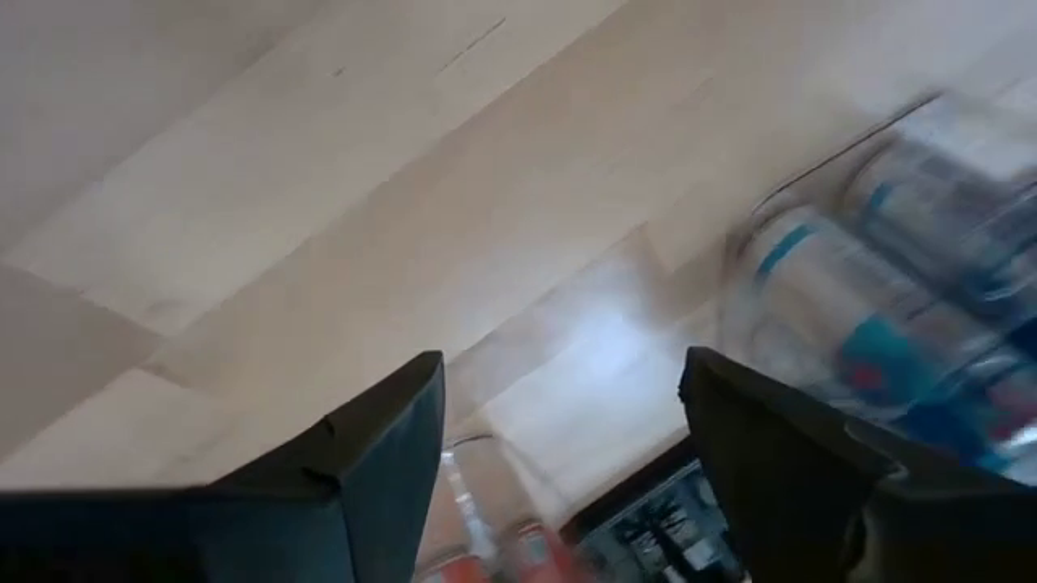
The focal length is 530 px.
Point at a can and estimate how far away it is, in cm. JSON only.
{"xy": [927, 366], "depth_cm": 20.8}
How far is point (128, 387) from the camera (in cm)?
16.6
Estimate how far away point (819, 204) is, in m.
0.27
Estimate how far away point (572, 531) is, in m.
0.46
